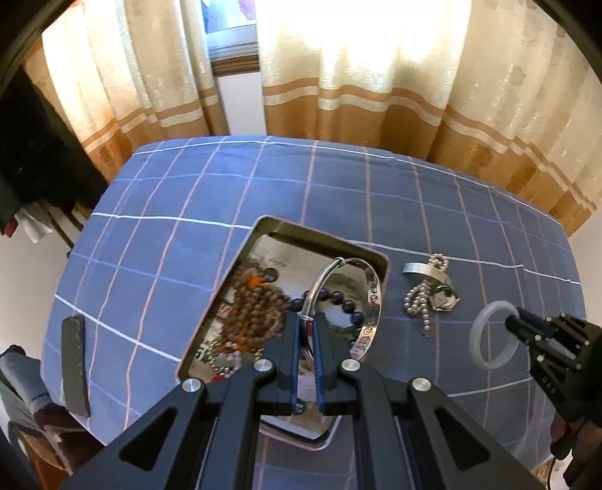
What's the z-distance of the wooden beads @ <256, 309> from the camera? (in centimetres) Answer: 22.4 cm
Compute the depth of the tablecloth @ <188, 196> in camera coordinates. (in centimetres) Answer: 32.5 cm
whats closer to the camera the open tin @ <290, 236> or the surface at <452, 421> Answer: the surface at <452, 421>
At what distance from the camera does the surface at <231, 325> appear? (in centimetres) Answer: 22.0 cm
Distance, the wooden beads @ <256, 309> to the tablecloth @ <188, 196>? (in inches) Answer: 8.9 in
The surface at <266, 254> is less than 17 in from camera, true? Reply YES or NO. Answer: YES
